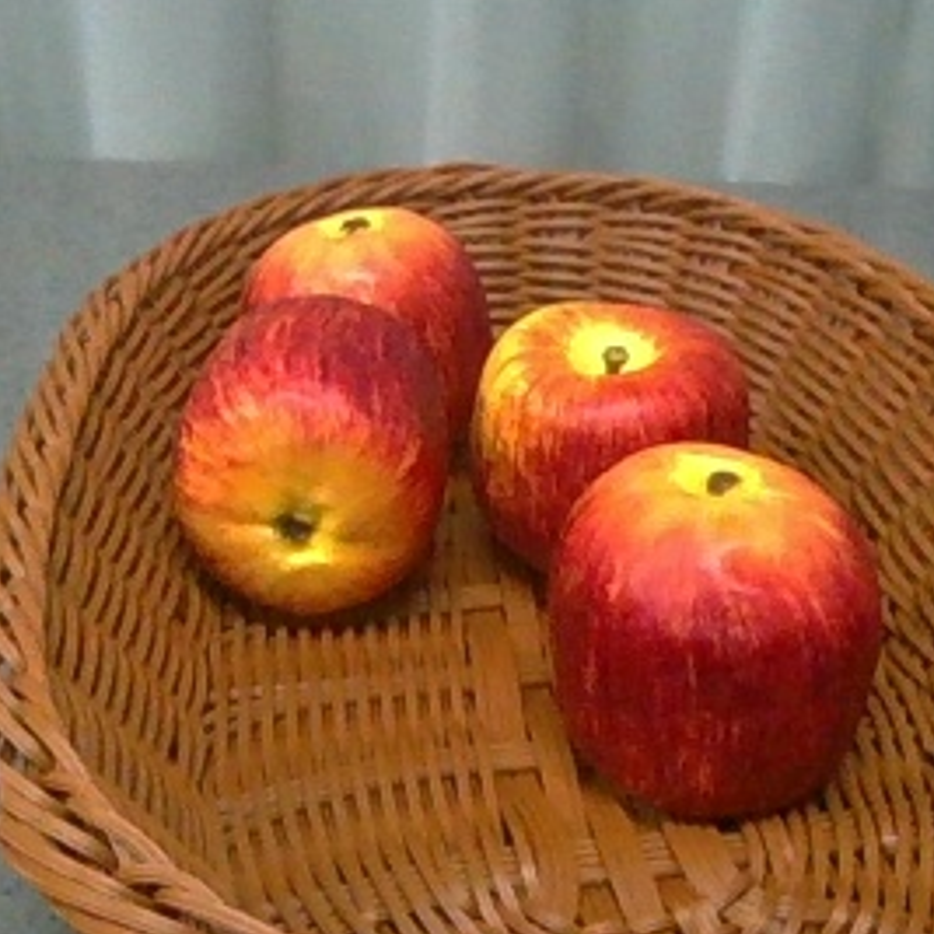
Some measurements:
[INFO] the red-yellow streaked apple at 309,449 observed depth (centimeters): 31
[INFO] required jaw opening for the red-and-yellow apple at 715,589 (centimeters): 6
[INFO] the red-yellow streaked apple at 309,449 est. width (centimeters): 6
